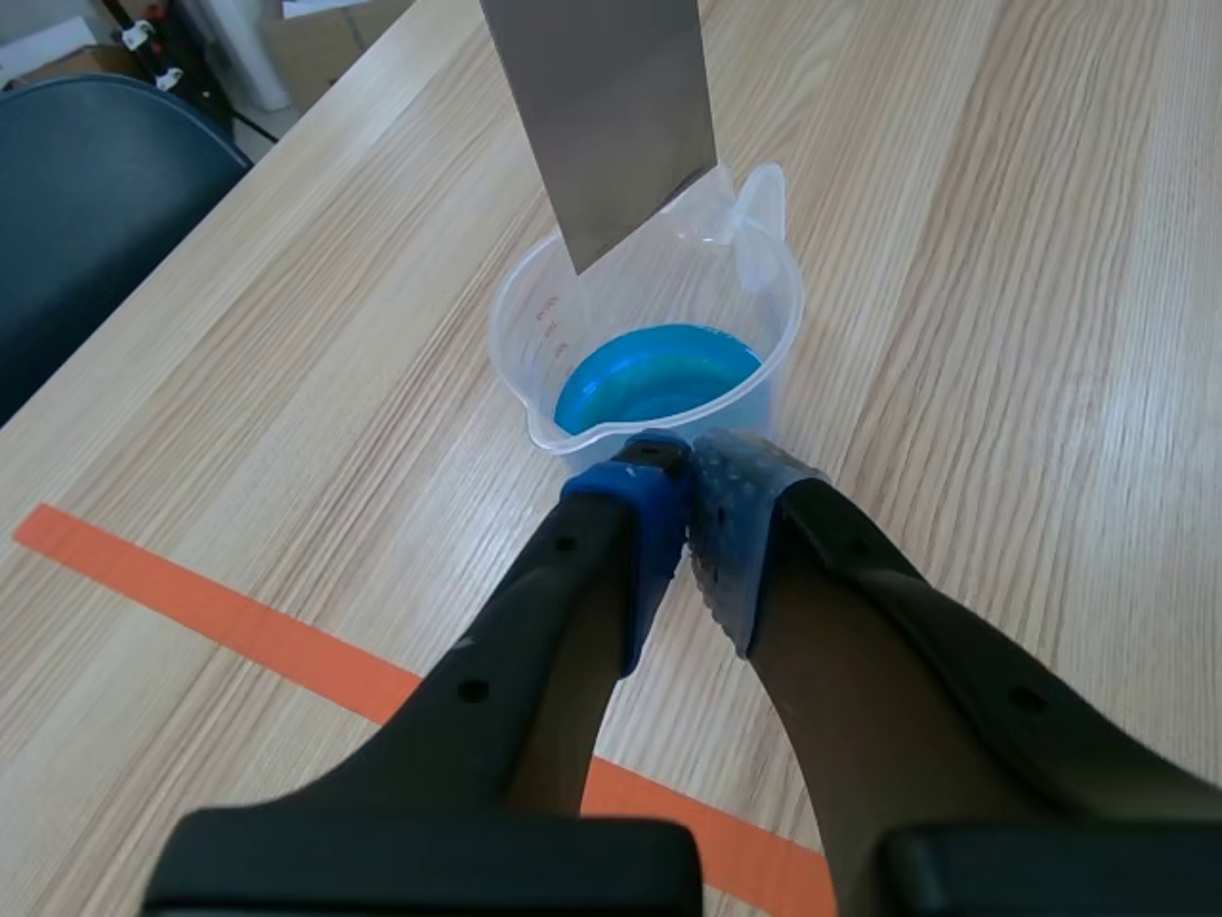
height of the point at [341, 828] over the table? around 19.6 cm
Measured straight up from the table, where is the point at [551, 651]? around 17.3 cm
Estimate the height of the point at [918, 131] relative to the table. around 0.0 cm
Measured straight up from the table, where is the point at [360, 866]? around 19.7 cm
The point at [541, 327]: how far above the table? around 6.7 cm
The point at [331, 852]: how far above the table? around 19.6 cm
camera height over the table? around 24.2 cm
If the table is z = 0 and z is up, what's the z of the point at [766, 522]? around 14.9 cm
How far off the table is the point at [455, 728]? around 18.0 cm
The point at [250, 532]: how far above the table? around 0.0 cm
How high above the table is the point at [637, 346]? around 4.4 cm
